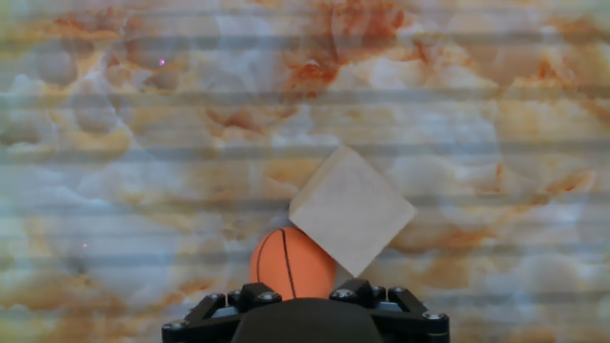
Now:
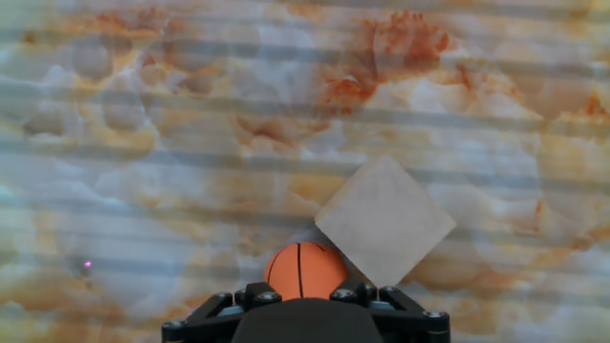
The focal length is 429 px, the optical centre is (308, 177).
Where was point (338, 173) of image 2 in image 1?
[310, 155]
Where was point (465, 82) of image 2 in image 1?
[422, 57]
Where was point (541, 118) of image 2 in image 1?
[497, 86]
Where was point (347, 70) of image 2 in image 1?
[308, 55]
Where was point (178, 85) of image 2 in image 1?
[145, 83]
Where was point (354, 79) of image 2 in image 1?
[315, 63]
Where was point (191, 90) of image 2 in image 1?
[158, 87]
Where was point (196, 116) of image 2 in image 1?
[167, 113]
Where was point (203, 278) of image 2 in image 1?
[193, 264]
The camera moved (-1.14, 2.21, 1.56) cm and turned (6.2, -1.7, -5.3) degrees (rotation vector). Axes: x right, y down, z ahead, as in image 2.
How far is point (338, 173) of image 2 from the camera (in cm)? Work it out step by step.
Match in image 1: (310, 155)
Lens distortion: small
Corrected for the turn = (310, 155) rotated by (-6.2, 1.7, 5.3) degrees = (323, 202)
Disparity in y = 202 - 173 = 29 px
Pixels from centre = 202 - 177 = 25 px
Depth = (focal length * move down - pixels from centre * move ahead) / disparity = (429 * 2.21 - 25 * 1.56) / 29 = (948.09 - 39) / 29 = 909.09 / 29 = 31.3 cm
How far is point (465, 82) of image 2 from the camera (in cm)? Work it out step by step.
Match in image 1: (422, 57)
Lens distortion: small
Corrected for the turn = (422, 57) rotated by (-6.2, 1.7, 5.3) degrees = (441, 116)
Disparity in y = 116 - 82 = 34 px
Pixels from centre = 116 - 177 = -61 px
Depth = (focal length * move down - pixels from centre * move ahead) / disparity = (429 * 2.21 - (-61) * 1.56) / 34 = (948.09 - (-95.16)) / 34 = 1043.25 / 34 = 30.7 cm
